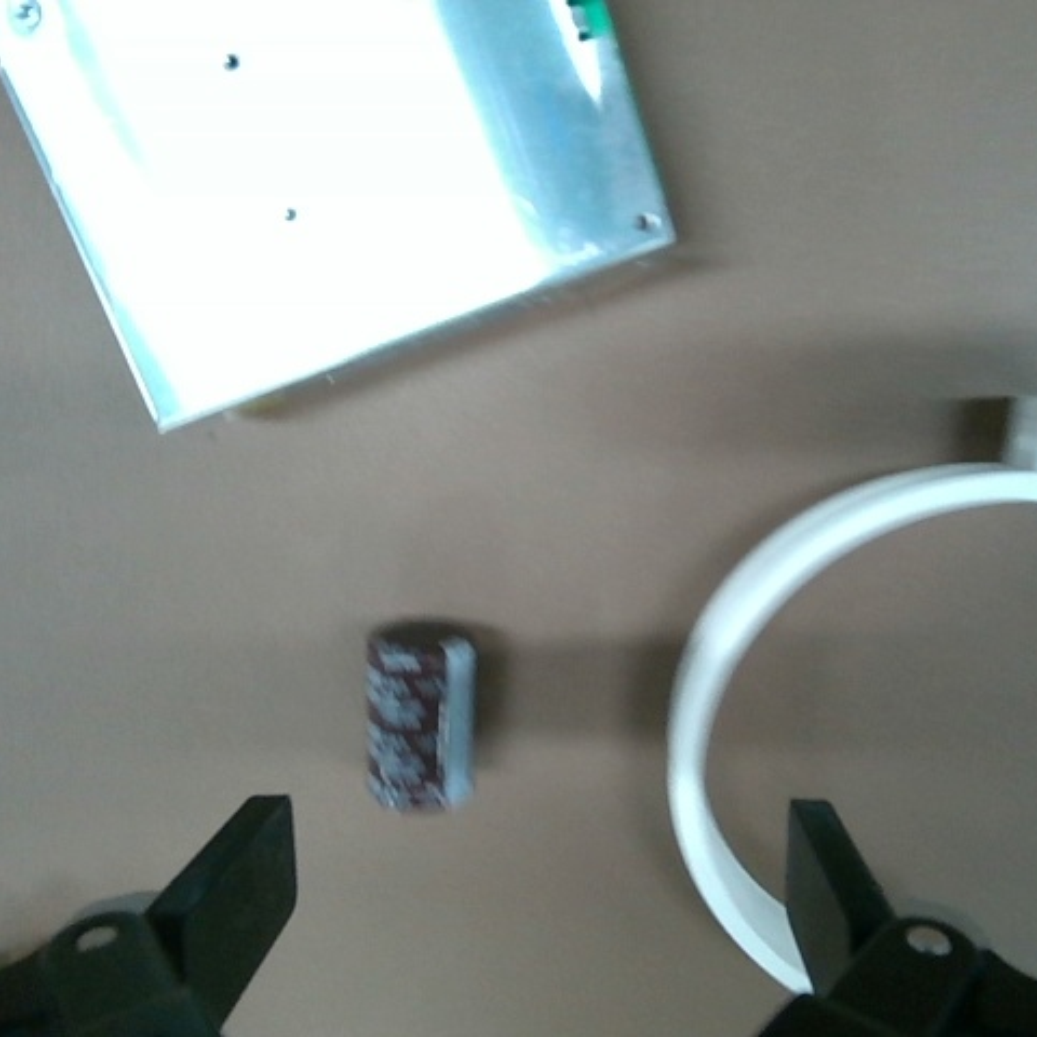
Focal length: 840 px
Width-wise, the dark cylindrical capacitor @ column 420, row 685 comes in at 0.028 m.
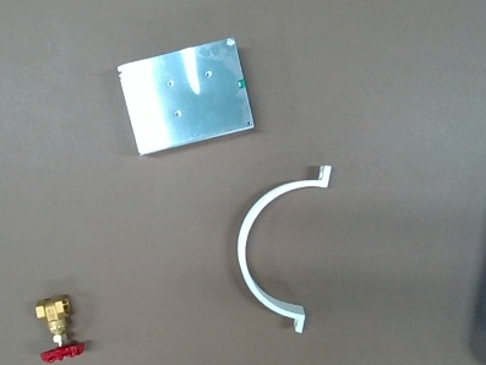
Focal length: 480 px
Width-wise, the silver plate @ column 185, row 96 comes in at 0.130 m.
